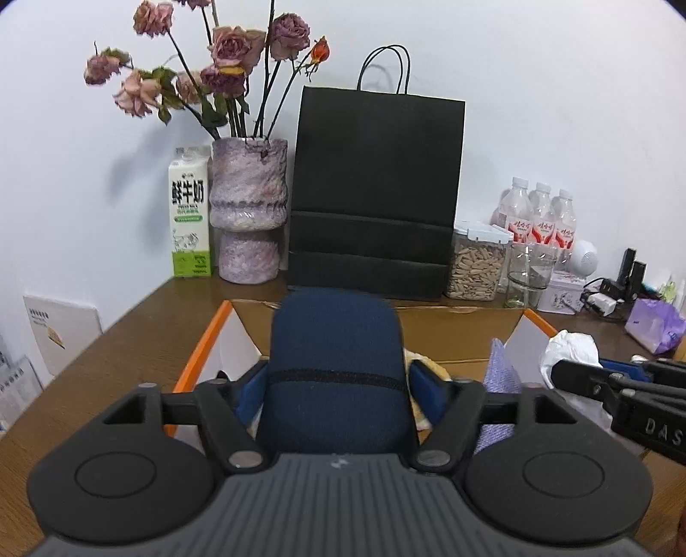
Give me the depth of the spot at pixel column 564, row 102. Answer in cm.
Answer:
about 47.4 cm
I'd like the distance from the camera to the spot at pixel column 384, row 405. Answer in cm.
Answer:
about 12.1 cm
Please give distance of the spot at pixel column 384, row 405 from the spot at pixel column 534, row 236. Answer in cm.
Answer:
about 56.7 cm
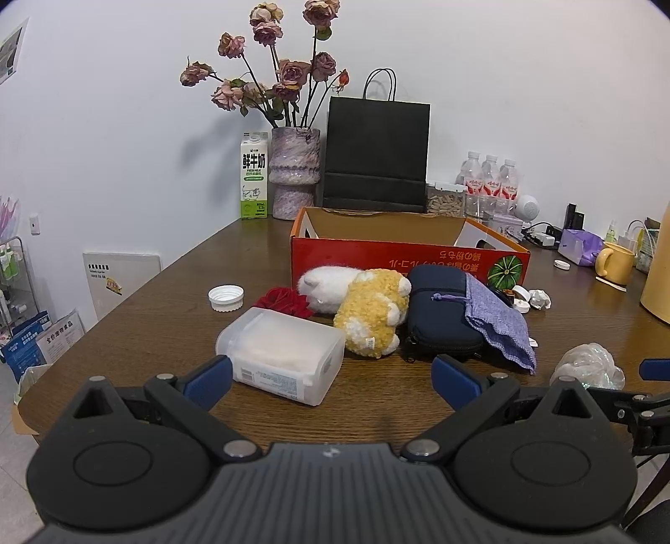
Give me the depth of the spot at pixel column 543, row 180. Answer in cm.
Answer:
about 80.6 cm
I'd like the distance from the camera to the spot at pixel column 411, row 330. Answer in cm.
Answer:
about 27.2 cm
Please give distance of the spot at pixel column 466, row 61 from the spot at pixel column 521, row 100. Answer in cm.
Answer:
about 20.8 cm
